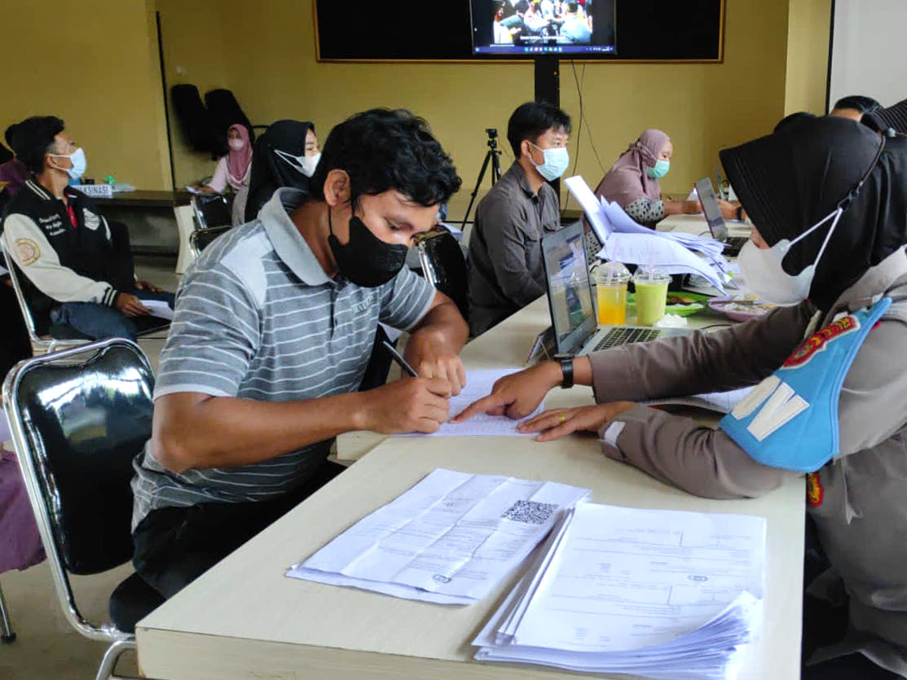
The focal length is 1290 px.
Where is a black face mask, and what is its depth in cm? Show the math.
Position in the image: (366, 255)
Edges: (328, 230), (395, 274)
Apparent span = √((395 − 328)² + (274 − 230)²) = 80 px
True span ≈ 10.8 cm
Depth = focal length × true span / apparent span = 1290 × 10.8 / 80 = 174.2 cm
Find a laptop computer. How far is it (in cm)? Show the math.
Position in the image: (582, 300)
Edges: (543, 237), (613, 346)
Apparent span = √((613 − 543)² + (346 − 237)²) = 130 px
True span ≈ 21.3 cm
Depth = focal length × true span / apparent span = 1290 × 21.3 / 130 = 211.4 cm
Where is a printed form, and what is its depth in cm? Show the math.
Position in the image: (442, 537)
Edges: (288, 576), (587, 493)
Apparent span = √((587 − 288)² + (576 − 493)²) = 310 px
True span ≈ 32.9 cm
Depth = focal length × true span / apparent span = 1290 × 32.9 / 310 = 136.9 cm
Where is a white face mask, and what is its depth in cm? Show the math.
Position in the image: (773, 269)
Edges: (750, 291), (843, 214)
Apparent span = √((843 − 750)² + (291 − 214)²) = 121 px
True span ≈ 15.0 cm
Depth = focal length × true span / apparent span = 1290 × 15.0 / 121 = 159.9 cm
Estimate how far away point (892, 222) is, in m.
1.471
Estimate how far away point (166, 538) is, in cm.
171.6
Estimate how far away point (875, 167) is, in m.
1.453
